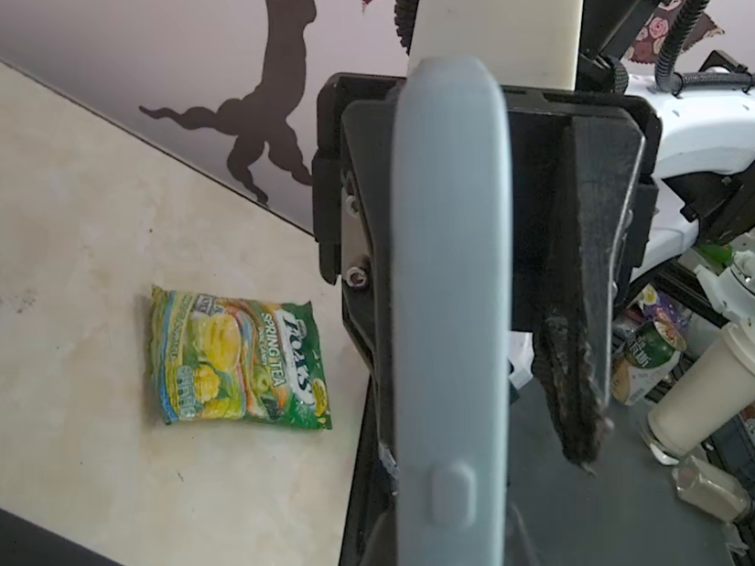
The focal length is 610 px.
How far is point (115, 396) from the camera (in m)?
0.458
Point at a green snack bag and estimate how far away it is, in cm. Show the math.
Pixel: (231, 351)
Edge pixels: (150, 355), (321, 361)
Apparent size = √((321 − 150)² + (361 − 355)²) = 171 px
Actual size ≈ 14.7 cm
Distance = focal length × actual size ÷ apparent size = 610 × 14.7 ÷ 171 = 52.4 cm
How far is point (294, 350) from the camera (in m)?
0.556
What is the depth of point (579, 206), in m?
0.137
